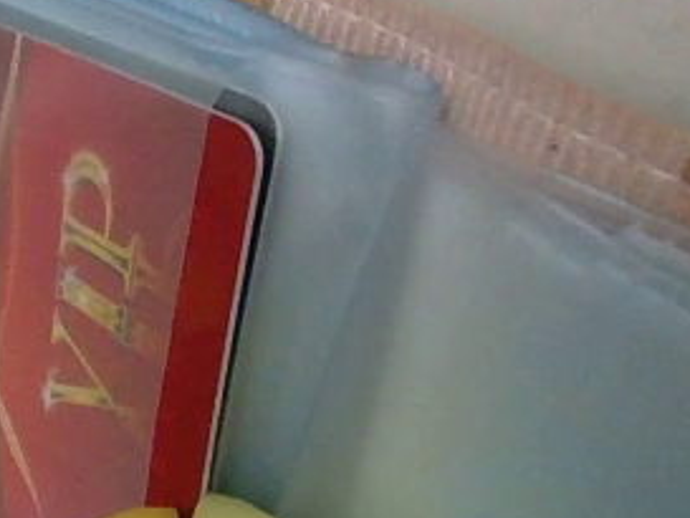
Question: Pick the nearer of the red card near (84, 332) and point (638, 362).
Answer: Point (638, 362), I think.

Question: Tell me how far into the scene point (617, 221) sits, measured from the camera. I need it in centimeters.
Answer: Looks like 8.2 cm.

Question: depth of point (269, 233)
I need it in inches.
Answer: Point (269, 233) sits about 3.7 in away.

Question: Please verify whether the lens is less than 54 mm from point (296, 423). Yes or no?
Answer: No.

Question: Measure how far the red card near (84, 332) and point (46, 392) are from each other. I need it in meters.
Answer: Approximately 0.010 m.

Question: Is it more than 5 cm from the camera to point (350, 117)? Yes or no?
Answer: Yes.

